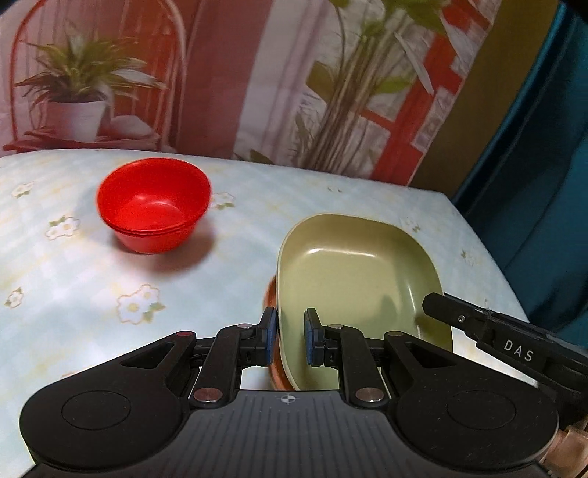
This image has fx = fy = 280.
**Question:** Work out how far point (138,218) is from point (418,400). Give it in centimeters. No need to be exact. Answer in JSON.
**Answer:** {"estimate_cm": 28}

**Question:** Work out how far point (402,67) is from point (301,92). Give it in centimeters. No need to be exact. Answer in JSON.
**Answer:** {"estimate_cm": 19}

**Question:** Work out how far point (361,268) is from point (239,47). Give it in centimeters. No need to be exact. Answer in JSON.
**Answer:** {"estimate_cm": 36}

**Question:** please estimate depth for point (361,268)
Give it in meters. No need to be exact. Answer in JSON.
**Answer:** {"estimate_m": 0.22}

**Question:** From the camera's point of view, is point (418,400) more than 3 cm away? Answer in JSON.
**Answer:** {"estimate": true}

